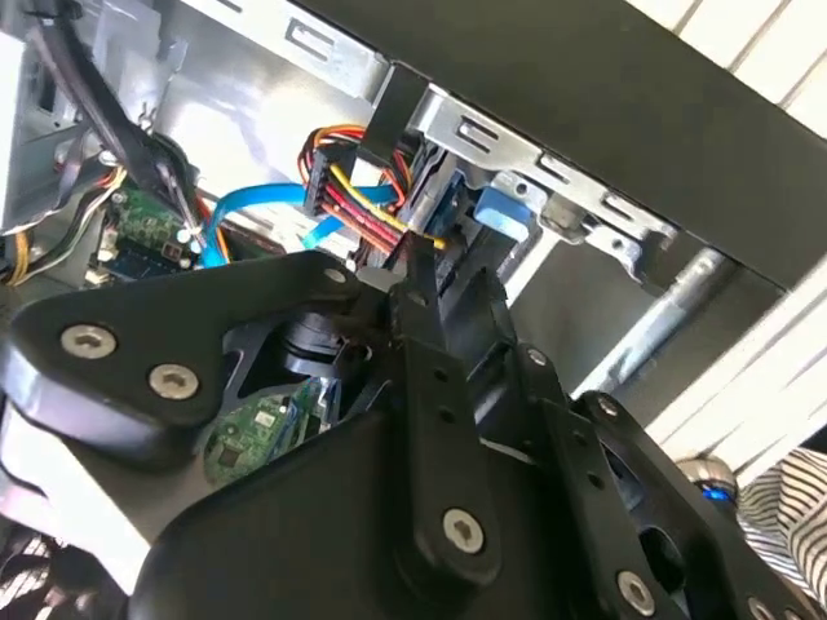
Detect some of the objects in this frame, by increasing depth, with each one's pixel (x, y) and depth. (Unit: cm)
- silver metal bracket: [284, 29]; 12.1 cm
- blue plastic latch: [495, 209]; 15.1 cm
- black cable: [53, 35]; 15.6 cm
- silver metal bracket: [565, 200]; 15.7 cm
- black cable: [74, 160]; 22.6 cm
- black cable: [181, 171]; 24.0 cm
- green circuit board: [141, 220]; 31.2 cm
- black cable: [74, 229]; 31.2 cm
- green circuit board: [243, 439]; 40.2 cm

